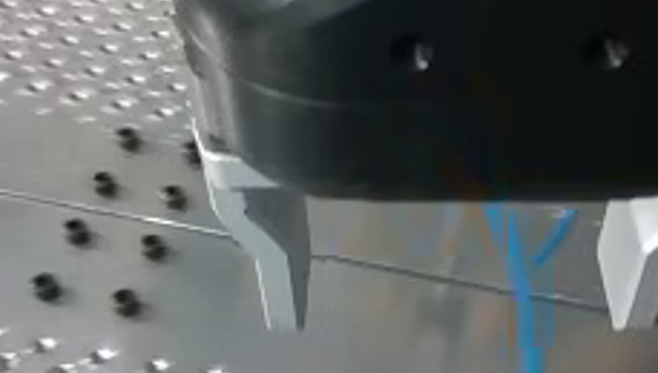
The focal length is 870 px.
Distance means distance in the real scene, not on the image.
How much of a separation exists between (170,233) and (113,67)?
12.1 cm

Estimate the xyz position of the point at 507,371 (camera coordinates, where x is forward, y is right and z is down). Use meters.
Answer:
(0.324, 0.068, 0.070)

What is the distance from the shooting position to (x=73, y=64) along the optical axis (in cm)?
44.3

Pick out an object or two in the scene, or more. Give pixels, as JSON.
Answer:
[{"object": "blue cable", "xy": [533, 371]}]

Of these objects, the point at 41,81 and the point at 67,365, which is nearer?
the point at 67,365

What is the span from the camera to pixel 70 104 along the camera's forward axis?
16.55 inches

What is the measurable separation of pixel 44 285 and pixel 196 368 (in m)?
0.069

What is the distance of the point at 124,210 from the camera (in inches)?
14.60

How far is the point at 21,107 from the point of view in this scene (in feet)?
1.360

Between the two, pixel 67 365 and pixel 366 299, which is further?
pixel 366 299

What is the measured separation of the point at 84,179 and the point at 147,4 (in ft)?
0.465

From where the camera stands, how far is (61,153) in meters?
0.395

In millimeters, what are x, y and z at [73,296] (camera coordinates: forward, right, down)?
(334, -96, 42)

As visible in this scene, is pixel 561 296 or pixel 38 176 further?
pixel 38 176

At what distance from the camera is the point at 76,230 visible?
35.3 centimetres

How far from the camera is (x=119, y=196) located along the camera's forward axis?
37.7 cm

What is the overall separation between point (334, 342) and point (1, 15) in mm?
262

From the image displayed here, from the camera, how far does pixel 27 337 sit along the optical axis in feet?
1.048
